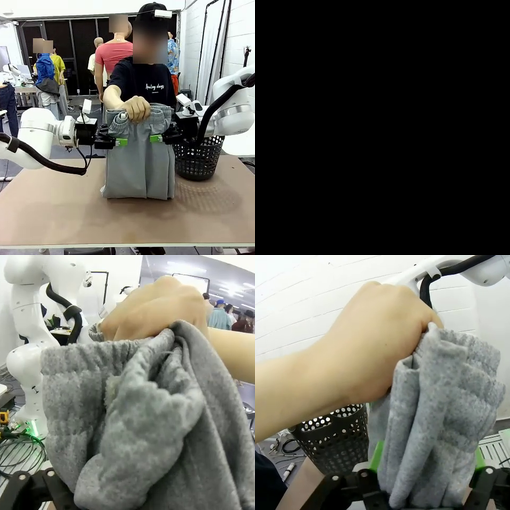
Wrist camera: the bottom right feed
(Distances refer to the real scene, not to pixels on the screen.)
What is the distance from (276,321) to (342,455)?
5.870 ft

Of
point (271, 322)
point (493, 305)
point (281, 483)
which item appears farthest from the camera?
point (271, 322)

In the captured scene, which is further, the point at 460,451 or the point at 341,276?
the point at 341,276

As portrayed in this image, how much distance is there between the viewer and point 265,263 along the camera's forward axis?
1.470 metres

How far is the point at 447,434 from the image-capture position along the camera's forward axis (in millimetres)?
80

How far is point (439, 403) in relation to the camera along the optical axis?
7.0cm

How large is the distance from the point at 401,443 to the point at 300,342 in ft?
6.300

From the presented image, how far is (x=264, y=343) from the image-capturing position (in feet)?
6.002

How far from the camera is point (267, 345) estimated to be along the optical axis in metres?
1.829

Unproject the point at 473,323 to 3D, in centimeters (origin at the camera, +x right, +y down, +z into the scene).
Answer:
(81.7, -53.9, 155.6)

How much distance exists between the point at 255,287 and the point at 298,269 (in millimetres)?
594

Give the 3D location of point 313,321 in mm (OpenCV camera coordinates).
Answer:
(-660, -573, 1678)

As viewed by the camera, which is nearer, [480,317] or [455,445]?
[455,445]

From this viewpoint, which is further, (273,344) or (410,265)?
(273,344)

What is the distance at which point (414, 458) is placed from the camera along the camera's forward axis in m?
0.077

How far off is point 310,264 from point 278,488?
1.762 m

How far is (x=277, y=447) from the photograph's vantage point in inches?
79.57

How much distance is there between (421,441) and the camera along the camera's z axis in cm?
7.4

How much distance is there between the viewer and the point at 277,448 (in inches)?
79.66

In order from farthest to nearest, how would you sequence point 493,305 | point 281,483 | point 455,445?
point 493,305 > point 281,483 > point 455,445

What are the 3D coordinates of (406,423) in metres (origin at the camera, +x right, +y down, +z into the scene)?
(0.010, 0.018, 0.081)

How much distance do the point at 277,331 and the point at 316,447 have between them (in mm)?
1746

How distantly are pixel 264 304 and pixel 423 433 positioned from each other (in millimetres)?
2204
